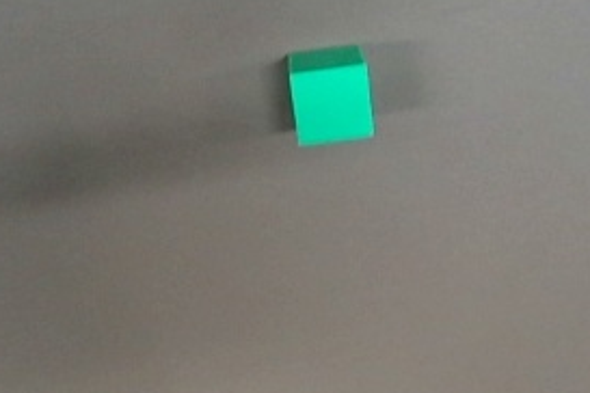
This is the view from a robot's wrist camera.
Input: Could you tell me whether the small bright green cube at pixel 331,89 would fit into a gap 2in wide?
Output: yes
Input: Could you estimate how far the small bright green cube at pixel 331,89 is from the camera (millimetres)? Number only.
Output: 380
